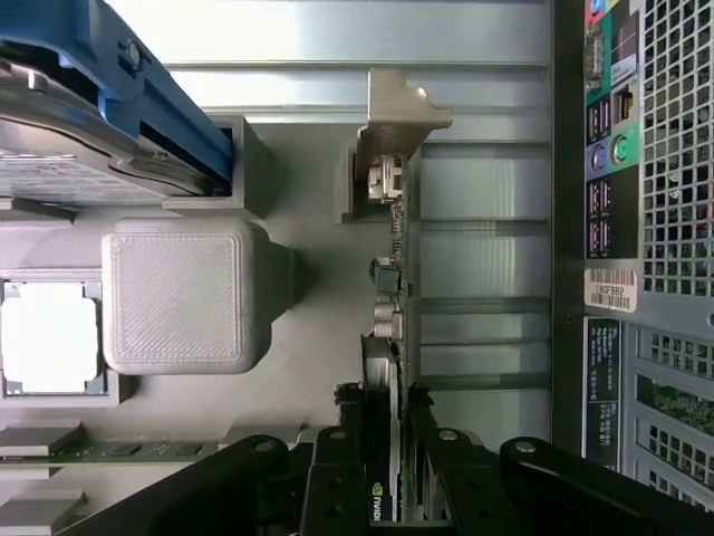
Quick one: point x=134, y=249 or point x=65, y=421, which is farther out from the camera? point x=65, y=421
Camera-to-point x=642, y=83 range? 16.8 centimeters
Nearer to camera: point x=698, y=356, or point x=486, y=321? point x=698, y=356
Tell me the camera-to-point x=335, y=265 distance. 21.9 centimeters
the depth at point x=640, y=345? 19.9 centimeters
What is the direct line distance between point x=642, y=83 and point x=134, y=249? 18.8 centimeters
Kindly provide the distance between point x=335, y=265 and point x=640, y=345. 14.7 centimeters
